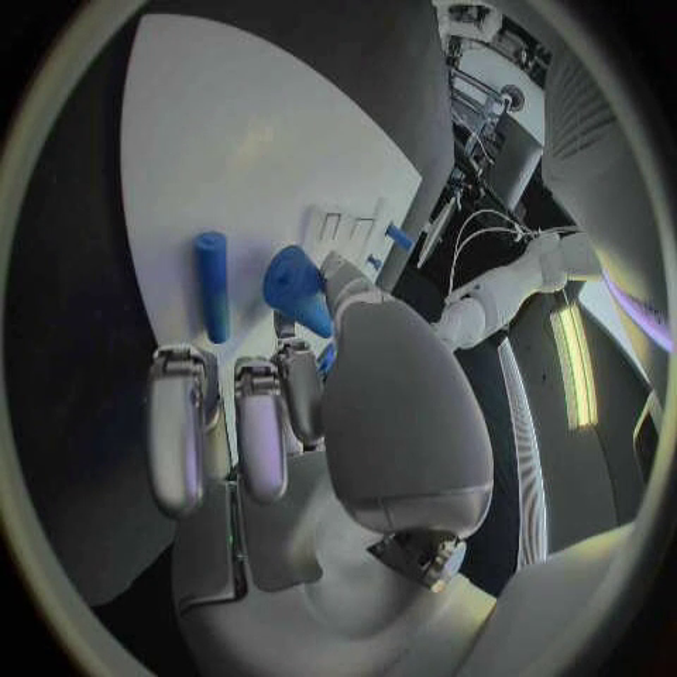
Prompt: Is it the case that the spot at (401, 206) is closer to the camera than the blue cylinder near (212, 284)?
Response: nope

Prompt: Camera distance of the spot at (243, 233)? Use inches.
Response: around 3.6 in

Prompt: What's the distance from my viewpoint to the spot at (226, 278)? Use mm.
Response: around 80 mm

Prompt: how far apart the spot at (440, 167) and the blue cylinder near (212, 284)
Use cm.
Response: around 52.2 cm

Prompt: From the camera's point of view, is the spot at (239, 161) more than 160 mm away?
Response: nope

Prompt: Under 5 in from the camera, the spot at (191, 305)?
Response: yep

